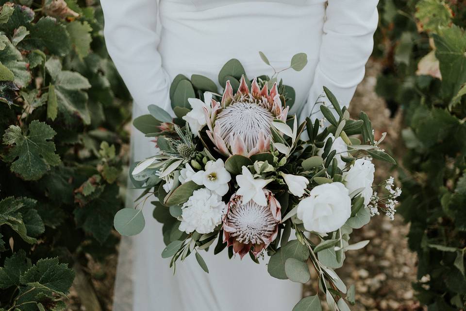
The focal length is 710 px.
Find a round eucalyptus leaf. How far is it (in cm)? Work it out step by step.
Pixel: (284, 255)
Endpoints: (269, 273), (303, 245)
Size in pixels = √((303 − 269)² + (273 − 245)²) = 44 px
Physical size ≈ 6.6 cm
Depth = focal length × physical size / size in pixels = 710 × 6.6 / 44 = 106.5 cm
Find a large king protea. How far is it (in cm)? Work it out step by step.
Pixel: (244, 118)
Endpoints: (215, 145), (277, 89)
Size in pixels = √((277 − 215)² + (145 − 89)²) = 84 px
Physical size ≈ 12.3 cm
Depth = focal length × physical size / size in pixels = 710 × 12.3 / 84 = 104.0 cm
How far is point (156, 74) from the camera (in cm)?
116.3
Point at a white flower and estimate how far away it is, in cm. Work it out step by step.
Pixel: (325, 208)
Endpoints: (303, 224), (349, 191)
Size in pixels = √((349 − 303)² + (224 − 191)²) = 57 px
Physical size ≈ 7.5 cm
Depth = focal length × physical size / size in pixels = 710 × 7.5 / 57 = 93.4 cm
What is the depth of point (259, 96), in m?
1.067
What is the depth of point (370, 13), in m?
1.097
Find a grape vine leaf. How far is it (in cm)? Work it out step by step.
Pixel: (69, 92)
Endpoints: (53, 58), (84, 123)
Size in pixels = √((84 − 53)² + (123 − 58)²) = 72 px
Physical size ≈ 13.9 cm
Depth = focal length × physical size / size in pixels = 710 × 13.9 / 72 = 137.1 cm
